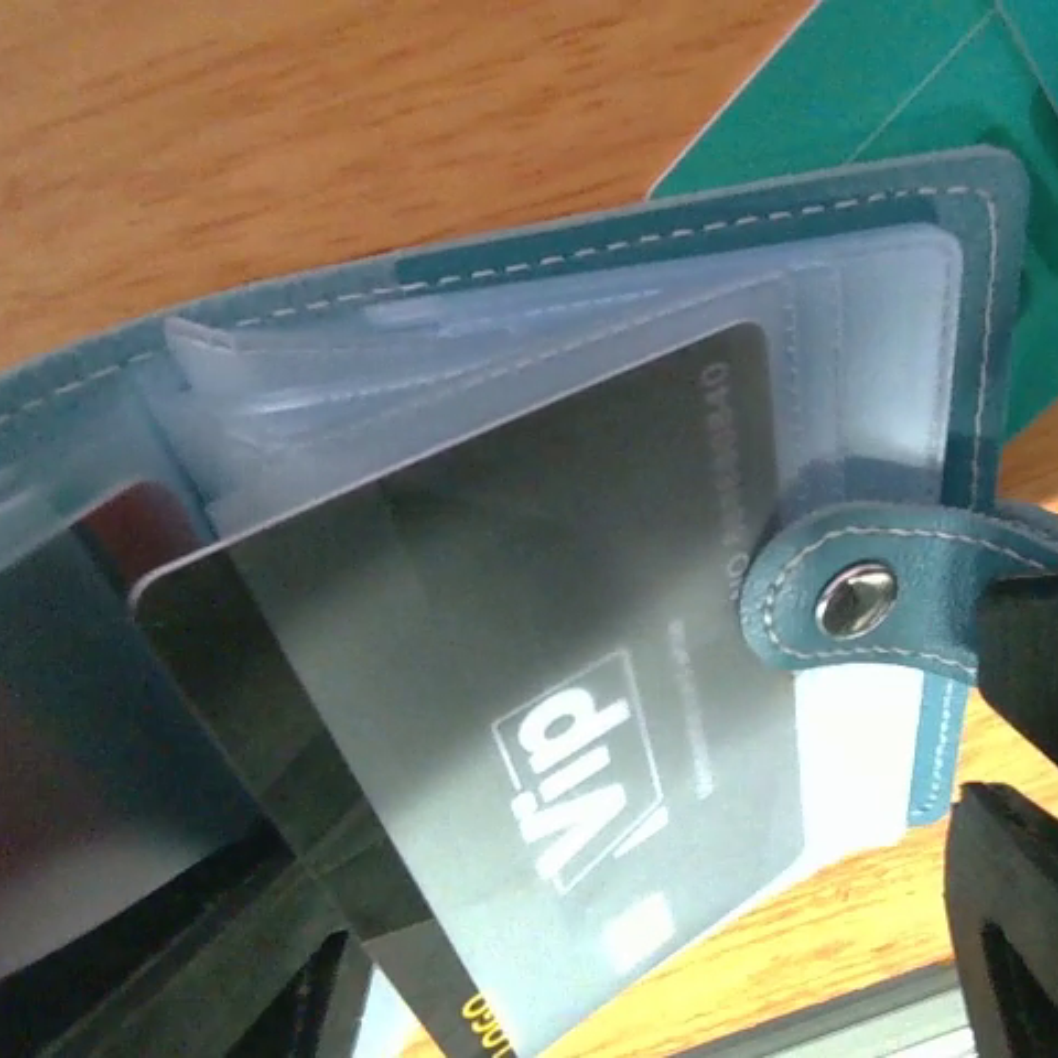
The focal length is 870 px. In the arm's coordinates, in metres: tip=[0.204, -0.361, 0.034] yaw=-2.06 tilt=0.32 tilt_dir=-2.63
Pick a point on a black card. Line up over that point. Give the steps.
Black card: pixel (503, 618)
Going straight down, the gripper lands at: (660, 807)
Error right in the picture: about -0.014 m
Error up in the picture: about 0.033 m
Picture right, in the arm's axes = (cos(yaw), sin(yaw)) = (cos(-2.06), sin(-2.06)) = (-0.470, -0.883)
Picture up, in the arm's axes = (-sin(yaw), cos(yaw)) = (0.883, -0.470)
Move = error right * picture right + error up * picture up = -0.014 * (-0.470, -0.883) + 0.033 * (0.883, -0.470) = (0.036, -0.003) m
Goal = tip + move = (0.204, -0.361) + (0.036, -0.003) = (0.240, -0.364) m
Length of the move = sqrt(0.036^2 + (-0.003)^2) = 0.036 m
Already lined up (within 0.02 m)? 0.036 >= 0.02, so no
